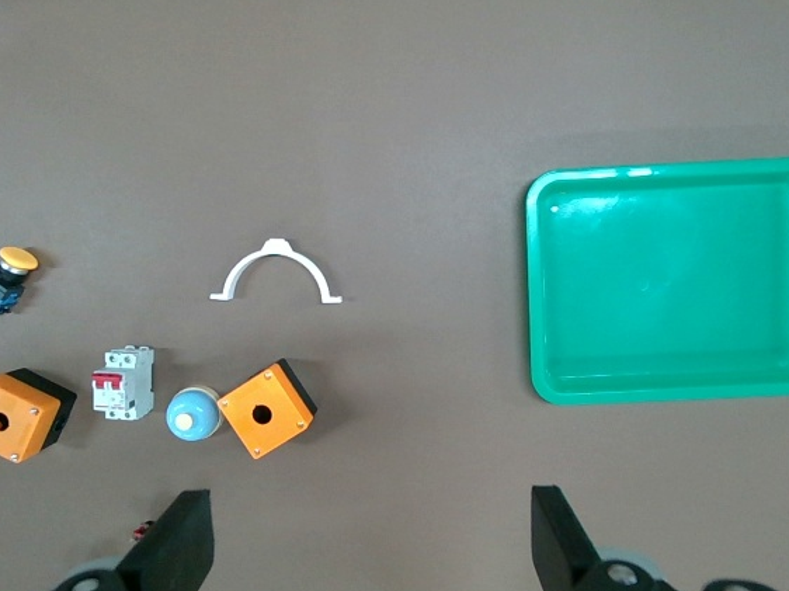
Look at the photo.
In the frame, the green tray seen at (x=680, y=275) relative to the circuit breaker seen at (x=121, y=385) is on the right.
Considering only the image's vertical axis, the way the green tray seen at (x=680, y=275) lies from the circuit breaker is up.
